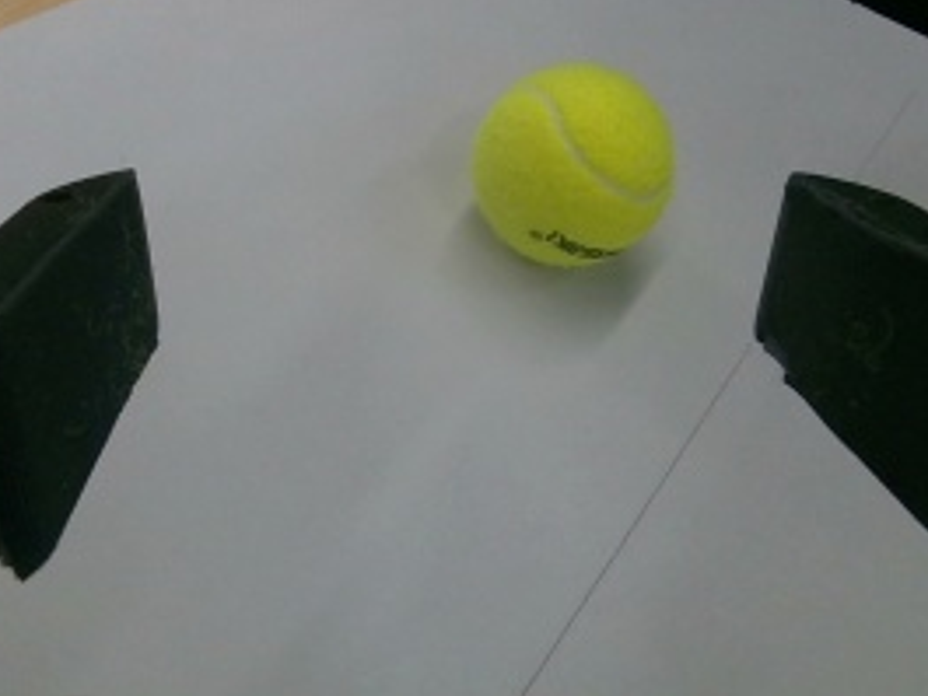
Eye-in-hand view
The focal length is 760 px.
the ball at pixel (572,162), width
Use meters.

Roughly 0.064 m.

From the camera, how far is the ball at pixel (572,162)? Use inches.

Depth: 8.8 in.

